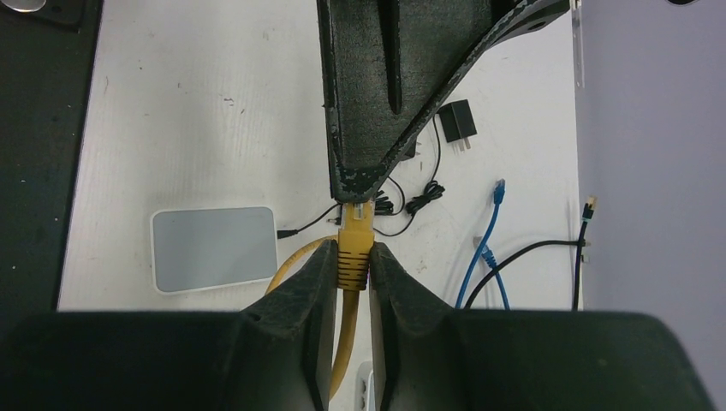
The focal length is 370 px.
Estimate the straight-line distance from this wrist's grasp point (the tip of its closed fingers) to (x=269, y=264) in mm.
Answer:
209

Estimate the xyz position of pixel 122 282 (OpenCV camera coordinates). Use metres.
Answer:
(-0.192, 0.063, 0.298)

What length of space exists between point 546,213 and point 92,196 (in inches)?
23.26

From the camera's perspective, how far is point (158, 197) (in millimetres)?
317

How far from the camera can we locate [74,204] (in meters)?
0.287

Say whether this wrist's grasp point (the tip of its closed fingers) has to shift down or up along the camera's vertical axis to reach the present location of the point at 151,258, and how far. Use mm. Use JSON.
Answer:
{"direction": "down", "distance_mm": 27}

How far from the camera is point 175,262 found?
300 mm

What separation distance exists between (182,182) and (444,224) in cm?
30.9

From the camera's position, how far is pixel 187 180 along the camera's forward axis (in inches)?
13.01

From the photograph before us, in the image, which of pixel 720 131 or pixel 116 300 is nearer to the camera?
pixel 116 300

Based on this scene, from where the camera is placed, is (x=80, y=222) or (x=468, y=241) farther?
(x=468, y=241)

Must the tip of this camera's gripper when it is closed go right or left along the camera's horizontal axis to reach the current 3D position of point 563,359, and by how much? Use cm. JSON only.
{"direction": "right", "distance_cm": 2.0}

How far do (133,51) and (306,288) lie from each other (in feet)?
1.076

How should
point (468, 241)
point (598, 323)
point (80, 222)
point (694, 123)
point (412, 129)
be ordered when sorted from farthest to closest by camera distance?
1. point (694, 123)
2. point (468, 241)
3. point (80, 222)
4. point (412, 129)
5. point (598, 323)

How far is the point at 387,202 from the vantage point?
0.426 meters

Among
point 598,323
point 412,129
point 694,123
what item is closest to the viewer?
point 598,323

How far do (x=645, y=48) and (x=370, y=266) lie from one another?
74.0 cm

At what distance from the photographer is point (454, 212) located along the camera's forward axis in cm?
49.0

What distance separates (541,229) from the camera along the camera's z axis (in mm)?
579

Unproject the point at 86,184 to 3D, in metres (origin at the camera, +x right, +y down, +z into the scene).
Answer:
(-0.218, -0.016, 0.292)

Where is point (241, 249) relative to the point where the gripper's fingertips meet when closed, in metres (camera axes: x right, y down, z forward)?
(-0.102, 0.021, 0.178)

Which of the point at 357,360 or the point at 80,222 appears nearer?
the point at 80,222

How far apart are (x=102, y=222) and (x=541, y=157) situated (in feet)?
1.936

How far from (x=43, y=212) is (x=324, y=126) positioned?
25.4 cm

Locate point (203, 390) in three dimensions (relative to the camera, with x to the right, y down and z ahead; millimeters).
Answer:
(-13, 15, 29)

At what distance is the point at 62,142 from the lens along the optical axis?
287mm

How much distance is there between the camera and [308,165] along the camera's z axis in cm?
39.1
